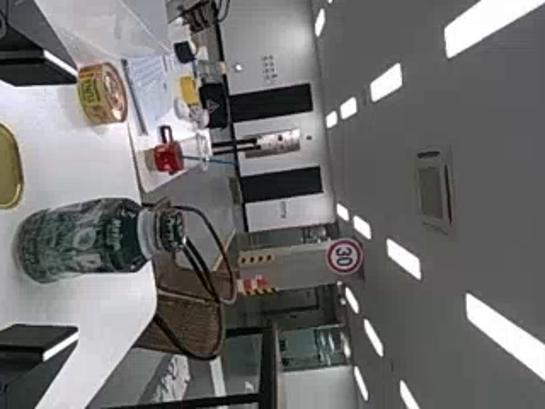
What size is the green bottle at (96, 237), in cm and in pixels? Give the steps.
True size ~ 13.7 cm
Edges: (15, 248), (183, 227)
Apparent size = sqrt((183 - 15)**2 + (248 - 227)**2) = 169 px
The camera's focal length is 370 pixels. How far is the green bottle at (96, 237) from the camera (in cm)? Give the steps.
Distance from the camera = focal length * true size / apparent size = 370 * 13.7 / 169 = 30.0 cm
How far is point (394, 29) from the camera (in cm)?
444.5
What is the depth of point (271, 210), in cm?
971.5
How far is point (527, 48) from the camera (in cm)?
235.6
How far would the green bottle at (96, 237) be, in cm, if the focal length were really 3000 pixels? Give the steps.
Distance from the camera = focal length * true size / apparent size = 3000 * 13.7 / 169 = 243.2 cm
